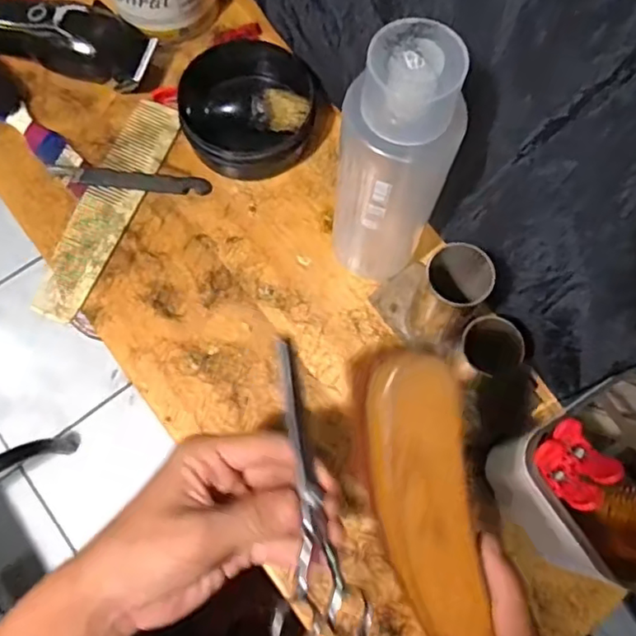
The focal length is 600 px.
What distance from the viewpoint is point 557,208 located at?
33.7cm

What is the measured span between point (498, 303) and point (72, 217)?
313 millimetres

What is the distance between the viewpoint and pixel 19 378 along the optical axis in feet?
4.578

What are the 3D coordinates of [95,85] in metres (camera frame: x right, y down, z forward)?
(-0.180, -0.188, 0.481)

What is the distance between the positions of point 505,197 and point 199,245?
219mm

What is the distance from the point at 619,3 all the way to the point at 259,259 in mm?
266

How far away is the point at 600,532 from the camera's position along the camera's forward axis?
319mm

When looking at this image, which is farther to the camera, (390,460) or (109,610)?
(109,610)

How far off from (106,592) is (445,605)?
0.157m

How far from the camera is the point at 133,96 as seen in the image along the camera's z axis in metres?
0.484

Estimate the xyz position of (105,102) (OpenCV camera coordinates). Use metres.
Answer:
(-0.171, -0.173, 0.479)

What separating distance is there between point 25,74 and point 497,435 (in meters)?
0.461

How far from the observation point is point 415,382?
0.704 feet

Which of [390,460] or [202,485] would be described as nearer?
[390,460]

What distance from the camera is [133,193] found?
453mm

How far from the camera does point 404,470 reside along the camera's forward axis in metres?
0.221

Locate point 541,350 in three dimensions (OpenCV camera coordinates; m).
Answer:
(0.152, 0.022, 0.406)

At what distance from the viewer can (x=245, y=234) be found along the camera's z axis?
1.471 feet

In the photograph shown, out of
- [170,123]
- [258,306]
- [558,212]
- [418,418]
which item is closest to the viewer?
[418,418]

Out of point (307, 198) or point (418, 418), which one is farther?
point (307, 198)

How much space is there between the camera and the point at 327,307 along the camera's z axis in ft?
1.413

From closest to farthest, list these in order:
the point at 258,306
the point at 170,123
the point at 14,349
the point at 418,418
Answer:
the point at 418,418 → the point at 258,306 → the point at 170,123 → the point at 14,349

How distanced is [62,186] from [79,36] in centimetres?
11.6
